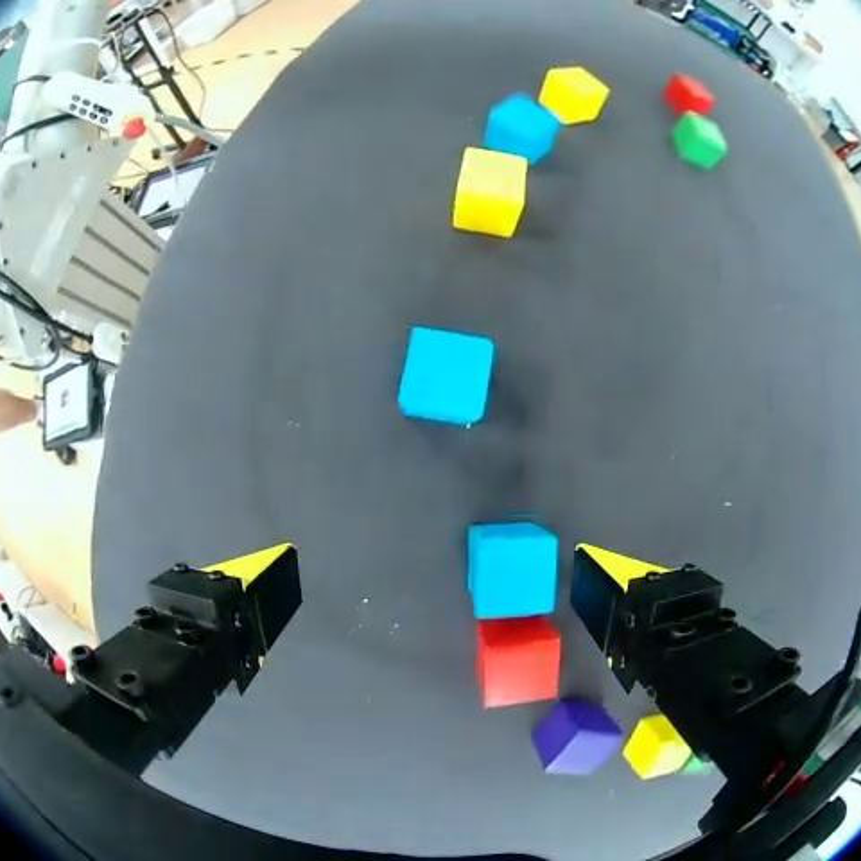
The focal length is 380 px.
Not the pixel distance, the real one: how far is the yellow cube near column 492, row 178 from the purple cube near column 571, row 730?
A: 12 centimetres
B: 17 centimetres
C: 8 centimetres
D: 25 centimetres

D

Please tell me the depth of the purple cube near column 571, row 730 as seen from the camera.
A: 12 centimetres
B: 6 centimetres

A

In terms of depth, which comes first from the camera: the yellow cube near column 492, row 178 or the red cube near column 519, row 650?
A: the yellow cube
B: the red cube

B

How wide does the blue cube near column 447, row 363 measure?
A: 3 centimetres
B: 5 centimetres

A

